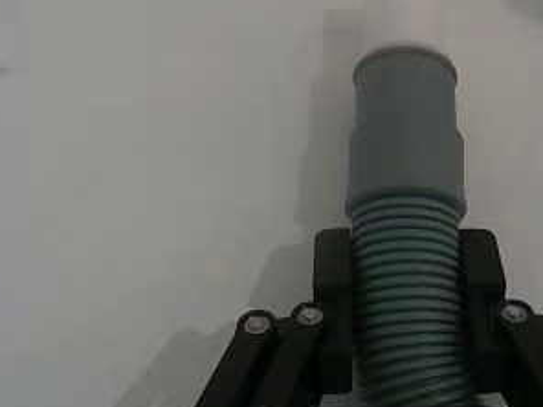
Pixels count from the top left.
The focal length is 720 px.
Prompt: Say whether the spot at pixel 57,347 sits closer to the lens than the spot at pixel 307,15 does. Return JSON.
Response: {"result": true}

Prompt: Could you tell me how far apart the spot at pixel 479,374 and the spot at pixel 426,261 really are (inches)? Return JSON.
Response: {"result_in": 0.9}

Prompt: How far does the camera sit from the spot at pixel 13,373 (inches)? Return JSON.
Response: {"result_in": 5.2}

Prompt: Compare the depth of the spot at pixel 426,261 and the spot at pixel 147,24. Which is farther? Return JSON.
Response: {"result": "spot at pixel 147,24"}

Prompt: So is the spot at pixel 479,374 further from the camera than 9 inches, would you say? Return JSON.
Response: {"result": false}

Prompt: what depth is the spot at pixel 430,277 at
Use inches. Return JSON.
Response: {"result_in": 5.4}

